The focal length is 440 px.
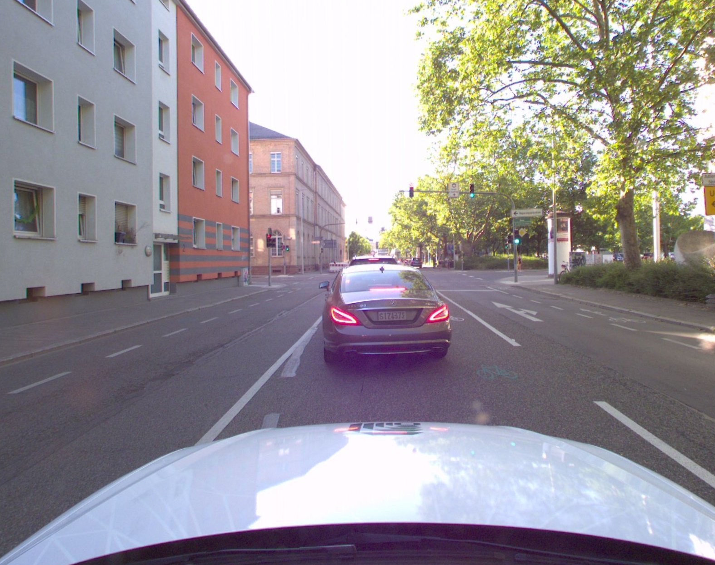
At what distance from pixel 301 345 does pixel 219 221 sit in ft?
54.8

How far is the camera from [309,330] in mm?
9688

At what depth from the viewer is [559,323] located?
33.0ft

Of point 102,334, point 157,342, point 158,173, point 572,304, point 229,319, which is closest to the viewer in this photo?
point 157,342

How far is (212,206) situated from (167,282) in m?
5.11

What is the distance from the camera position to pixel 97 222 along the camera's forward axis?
529 inches

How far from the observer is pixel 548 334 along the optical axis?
28.2ft

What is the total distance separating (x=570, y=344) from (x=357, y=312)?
4.15 meters

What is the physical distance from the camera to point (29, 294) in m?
11.4

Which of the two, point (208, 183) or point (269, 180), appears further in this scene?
point (269, 180)

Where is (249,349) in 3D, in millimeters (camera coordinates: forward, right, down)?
(7934, -1891, 1142)

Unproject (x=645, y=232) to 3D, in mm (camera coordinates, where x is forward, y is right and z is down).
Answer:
(53734, 36441, -6276)

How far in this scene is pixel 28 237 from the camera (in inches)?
426

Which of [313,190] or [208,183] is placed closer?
[208,183]

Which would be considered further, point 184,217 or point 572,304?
point 184,217

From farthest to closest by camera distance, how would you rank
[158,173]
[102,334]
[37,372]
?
[158,173]
[102,334]
[37,372]

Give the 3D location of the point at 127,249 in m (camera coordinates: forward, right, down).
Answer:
(14.97, -7.61, -1.12)

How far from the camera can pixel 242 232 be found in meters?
26.7

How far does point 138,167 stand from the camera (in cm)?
1549

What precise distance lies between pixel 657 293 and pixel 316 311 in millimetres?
11070

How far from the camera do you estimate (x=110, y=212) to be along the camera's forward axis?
1398cm

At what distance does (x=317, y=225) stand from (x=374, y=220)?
1171 centimetres

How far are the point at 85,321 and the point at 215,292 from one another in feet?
29.6
